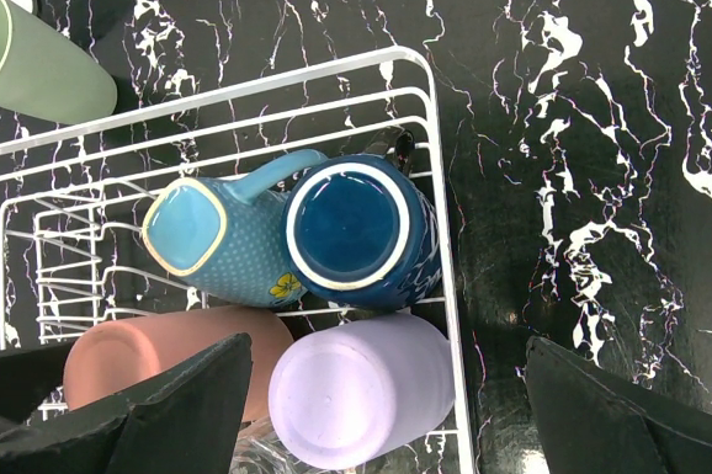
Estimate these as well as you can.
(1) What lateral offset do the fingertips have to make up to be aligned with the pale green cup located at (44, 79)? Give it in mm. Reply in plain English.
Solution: Taken left-right from the claw, the pale green cup located at (44, 79) is located 261 mm to the left.
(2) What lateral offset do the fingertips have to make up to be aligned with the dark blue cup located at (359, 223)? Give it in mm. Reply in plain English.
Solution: Taken left-right from the claw, the dark blue cup located at (359, 223) is located 15 mm to the left.
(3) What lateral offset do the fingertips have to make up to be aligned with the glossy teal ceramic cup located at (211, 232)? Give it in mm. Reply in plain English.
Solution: Taken left-right from the claw, the glossy teal ceramic cup located at (211, 232) is located 94 mm to the left.
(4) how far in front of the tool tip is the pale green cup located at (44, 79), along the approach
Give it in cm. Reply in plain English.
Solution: Moving straight along its axis, the tool tip reaches the level of the pale green cup located at (44, 79) after 27.6 cm.
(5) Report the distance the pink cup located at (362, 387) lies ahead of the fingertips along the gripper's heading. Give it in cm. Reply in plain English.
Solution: Along the gripper's pointing direction, the pink cup located at (362, 387) lies ahead of the fingertips by 1.9 cm.
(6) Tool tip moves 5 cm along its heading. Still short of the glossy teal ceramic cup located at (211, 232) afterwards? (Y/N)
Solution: Y
